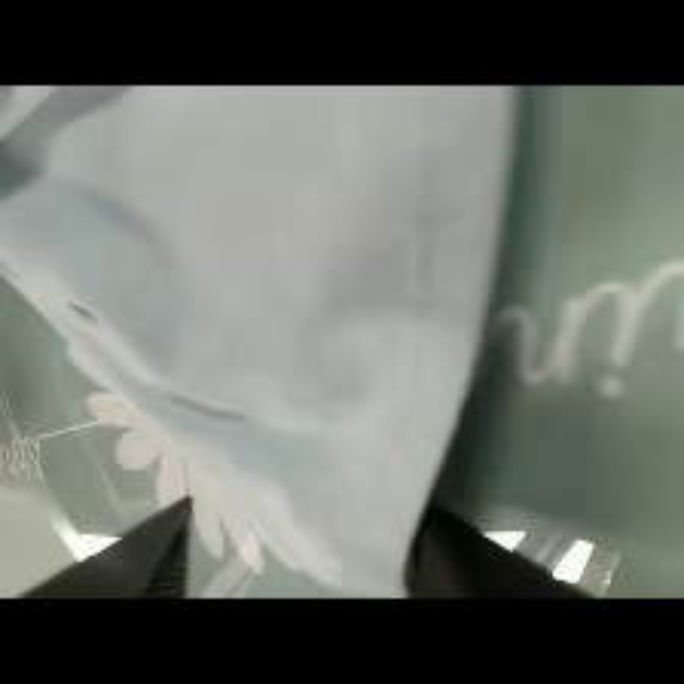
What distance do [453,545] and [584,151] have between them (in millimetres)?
91

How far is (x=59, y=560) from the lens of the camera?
0.298 meters

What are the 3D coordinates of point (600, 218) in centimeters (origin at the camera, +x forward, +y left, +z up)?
(10.1, -4.4, 2.3)

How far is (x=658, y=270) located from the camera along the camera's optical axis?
9.9 centimetres

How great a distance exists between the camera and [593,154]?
98 mm

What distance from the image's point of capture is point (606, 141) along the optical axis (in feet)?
0.316

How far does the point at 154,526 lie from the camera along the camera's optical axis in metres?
0.168

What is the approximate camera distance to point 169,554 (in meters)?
0.166

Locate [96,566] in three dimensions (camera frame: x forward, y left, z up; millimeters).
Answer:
(144, 41, -38)

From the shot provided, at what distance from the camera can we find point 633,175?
9.6cm

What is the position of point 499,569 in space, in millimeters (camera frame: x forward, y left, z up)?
(141, -41, -38)

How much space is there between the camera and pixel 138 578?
14.4 centimetres

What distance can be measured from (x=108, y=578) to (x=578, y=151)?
112mm

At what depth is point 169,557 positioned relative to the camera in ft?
0.544
